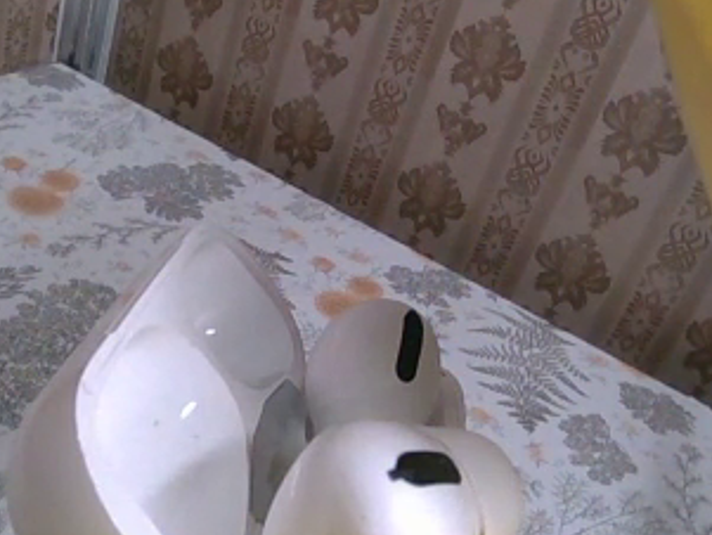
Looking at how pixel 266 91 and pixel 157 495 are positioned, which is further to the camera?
pixel 266 91

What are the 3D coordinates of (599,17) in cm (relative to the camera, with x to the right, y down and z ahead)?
(18.9, -19.4, 72.3)

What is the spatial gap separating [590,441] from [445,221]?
10.81 inches

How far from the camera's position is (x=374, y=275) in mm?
735

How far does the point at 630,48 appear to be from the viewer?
28.35 inches

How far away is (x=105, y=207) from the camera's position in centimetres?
69.6

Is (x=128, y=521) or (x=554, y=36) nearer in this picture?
(x=128, y=521)

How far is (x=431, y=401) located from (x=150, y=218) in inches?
24.97

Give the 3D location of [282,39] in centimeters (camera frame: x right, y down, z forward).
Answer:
(-6.8, -21.1, 85.6)

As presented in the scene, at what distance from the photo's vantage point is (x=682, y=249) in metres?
0.75

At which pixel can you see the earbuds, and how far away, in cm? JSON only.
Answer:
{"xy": [382, 519], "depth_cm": 6.8}

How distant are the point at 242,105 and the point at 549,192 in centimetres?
31.1

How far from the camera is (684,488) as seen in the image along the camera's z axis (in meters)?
0.62

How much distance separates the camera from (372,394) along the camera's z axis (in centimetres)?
9.0

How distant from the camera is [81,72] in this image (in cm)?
94.8

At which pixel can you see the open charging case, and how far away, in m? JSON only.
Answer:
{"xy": [154, 469], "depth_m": 0.072}

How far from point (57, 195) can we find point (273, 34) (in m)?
0.28

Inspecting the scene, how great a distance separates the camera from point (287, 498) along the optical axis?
7.4 cm

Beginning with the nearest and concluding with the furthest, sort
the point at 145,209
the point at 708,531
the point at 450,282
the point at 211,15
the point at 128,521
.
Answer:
the point at 128,521, the point at 708,531, the point at 145,209, the point at 450,282, the point at 211,15
